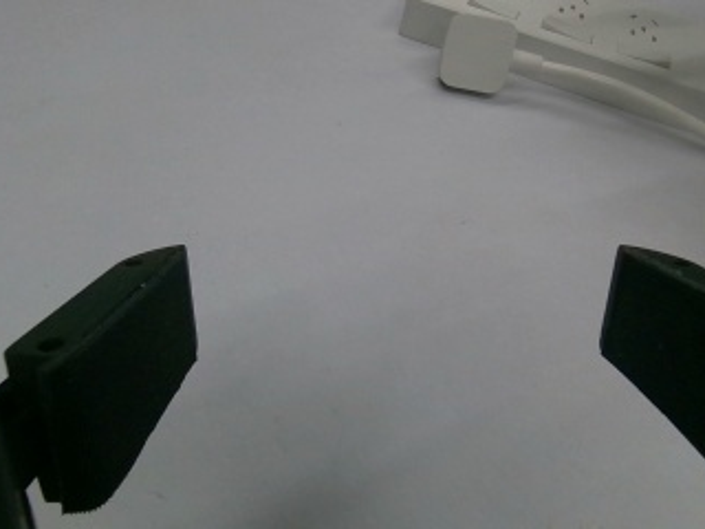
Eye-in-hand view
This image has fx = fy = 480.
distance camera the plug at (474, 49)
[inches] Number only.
9.7
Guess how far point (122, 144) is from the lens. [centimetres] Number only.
20.7
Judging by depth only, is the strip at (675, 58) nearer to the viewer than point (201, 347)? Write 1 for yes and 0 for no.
0
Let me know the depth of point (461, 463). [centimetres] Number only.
14.2
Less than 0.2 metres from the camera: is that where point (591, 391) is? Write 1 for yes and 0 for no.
1
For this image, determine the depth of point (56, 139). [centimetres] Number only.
20.4
